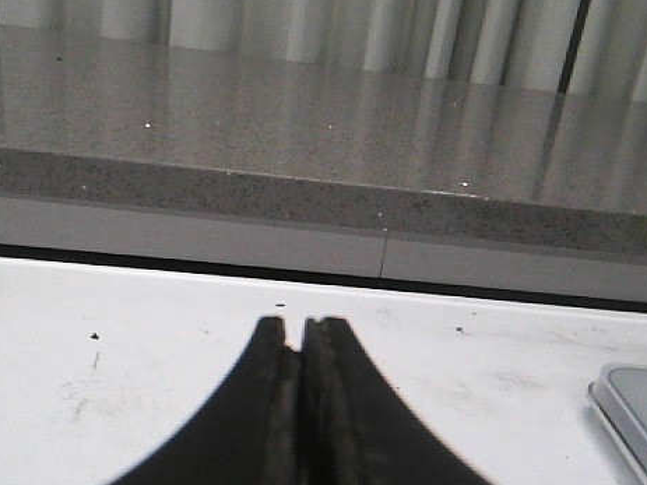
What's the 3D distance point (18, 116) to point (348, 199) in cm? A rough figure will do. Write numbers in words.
Thirty-one centimetres.
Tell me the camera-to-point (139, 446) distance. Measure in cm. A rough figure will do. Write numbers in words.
Thirty-nine centimetres.
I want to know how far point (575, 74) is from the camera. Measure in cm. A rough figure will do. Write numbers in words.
One hundred twenty centimetres.
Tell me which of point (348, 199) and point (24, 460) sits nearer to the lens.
Point (24, 460).
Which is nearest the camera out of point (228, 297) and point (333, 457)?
Point (333, 457).
